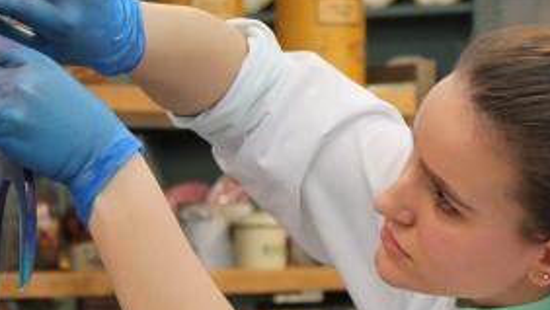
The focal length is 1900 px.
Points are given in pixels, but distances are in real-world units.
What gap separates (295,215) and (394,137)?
13 cm

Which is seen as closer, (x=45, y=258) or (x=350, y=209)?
(x=350, y=209)

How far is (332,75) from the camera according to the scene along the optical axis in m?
1.85

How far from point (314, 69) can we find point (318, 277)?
204cm

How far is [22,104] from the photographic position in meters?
1.31

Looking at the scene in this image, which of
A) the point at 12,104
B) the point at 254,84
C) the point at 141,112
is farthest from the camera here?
the point at 141,112

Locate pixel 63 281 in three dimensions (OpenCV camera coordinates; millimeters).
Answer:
(-392, 235, 3536)

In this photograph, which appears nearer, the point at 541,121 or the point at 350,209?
the point at 541,121

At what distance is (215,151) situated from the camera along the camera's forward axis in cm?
185

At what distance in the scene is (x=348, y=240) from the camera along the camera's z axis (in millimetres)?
1837

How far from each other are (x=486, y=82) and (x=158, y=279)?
0.32m

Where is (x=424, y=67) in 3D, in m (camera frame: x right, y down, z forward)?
(0.34, -0.20, 4.32)

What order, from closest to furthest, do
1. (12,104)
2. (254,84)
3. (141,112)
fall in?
(12,104)
(254,84)
(141,112)

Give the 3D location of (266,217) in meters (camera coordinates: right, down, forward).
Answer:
(-0.02, 0.13, 3.84)

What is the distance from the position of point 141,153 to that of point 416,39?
13.0ft

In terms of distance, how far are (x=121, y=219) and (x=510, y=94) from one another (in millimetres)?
336

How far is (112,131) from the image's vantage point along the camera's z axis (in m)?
1.36

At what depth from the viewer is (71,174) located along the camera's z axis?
4.47 feet

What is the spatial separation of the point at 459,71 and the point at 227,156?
1.13 ft

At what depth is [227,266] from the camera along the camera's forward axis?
3847 millimetres

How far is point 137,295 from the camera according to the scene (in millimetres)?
1374

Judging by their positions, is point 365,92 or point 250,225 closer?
point 365,92

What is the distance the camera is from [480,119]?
1.49 m
